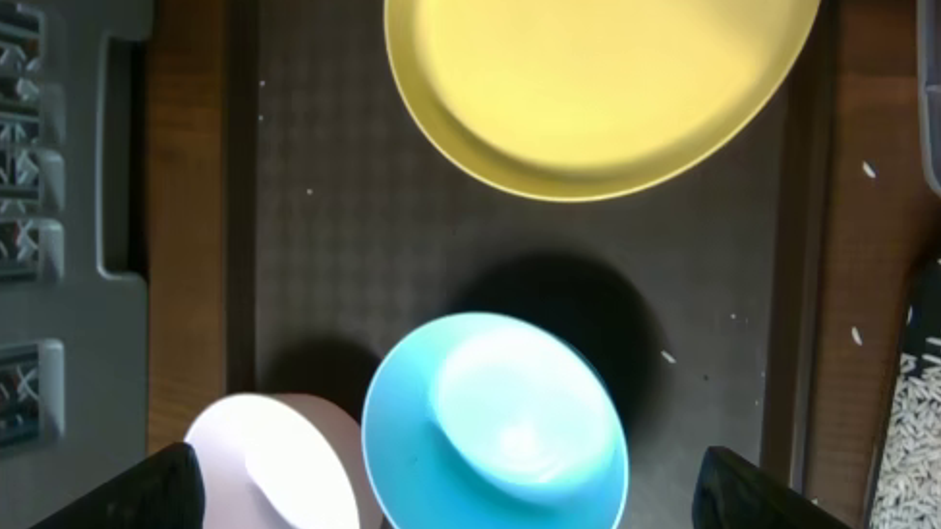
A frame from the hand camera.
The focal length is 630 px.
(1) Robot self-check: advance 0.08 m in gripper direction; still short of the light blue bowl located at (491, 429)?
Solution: Yes
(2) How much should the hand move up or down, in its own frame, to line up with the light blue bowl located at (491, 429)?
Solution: 0.130 m down
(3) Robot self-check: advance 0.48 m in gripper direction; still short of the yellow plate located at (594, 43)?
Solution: No
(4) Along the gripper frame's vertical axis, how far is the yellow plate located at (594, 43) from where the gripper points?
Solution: 0.048 m up
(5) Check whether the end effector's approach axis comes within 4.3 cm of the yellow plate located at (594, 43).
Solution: No
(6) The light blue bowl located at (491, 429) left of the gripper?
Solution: No
